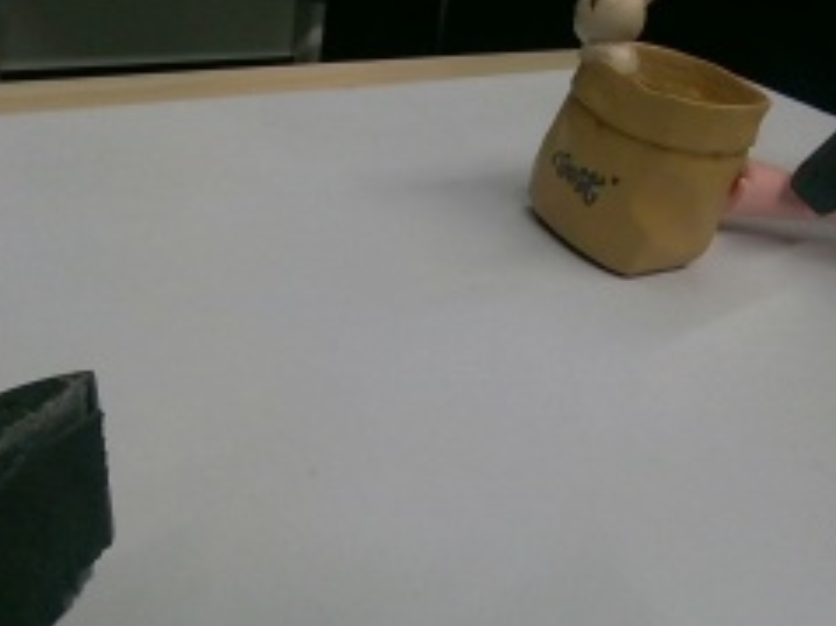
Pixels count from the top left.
Prompt: Width of the small tan pouch please. (in centimeters) Reply in plain English.
Response: Around 8 centimeters, I'd say.

Prompt: what depth is the small tan pouch at
(in centimeters) Reply in plain English.
Response: Somewhere near 29 centimeters.

